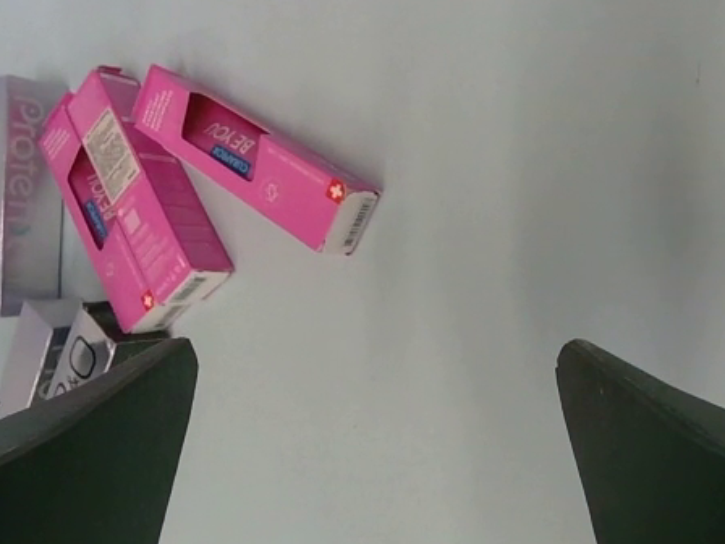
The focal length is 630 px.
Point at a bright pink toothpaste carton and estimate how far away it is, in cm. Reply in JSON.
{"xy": [305, 195], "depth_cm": 31.3}
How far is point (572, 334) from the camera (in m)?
0.28
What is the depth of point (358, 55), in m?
0.33
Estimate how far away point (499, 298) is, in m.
0.29
